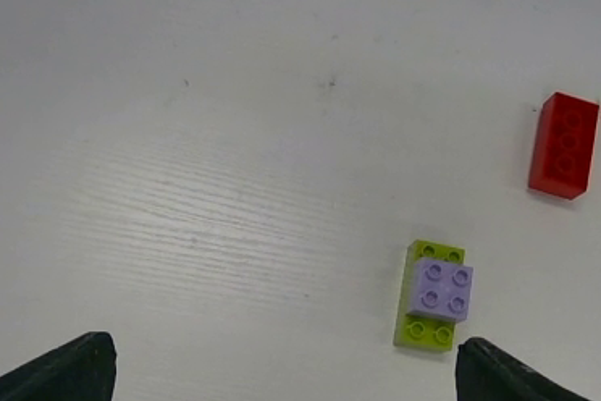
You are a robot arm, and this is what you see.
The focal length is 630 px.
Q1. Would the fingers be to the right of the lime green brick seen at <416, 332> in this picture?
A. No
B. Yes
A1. A

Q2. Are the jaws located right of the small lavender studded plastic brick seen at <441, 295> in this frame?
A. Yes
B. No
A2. B

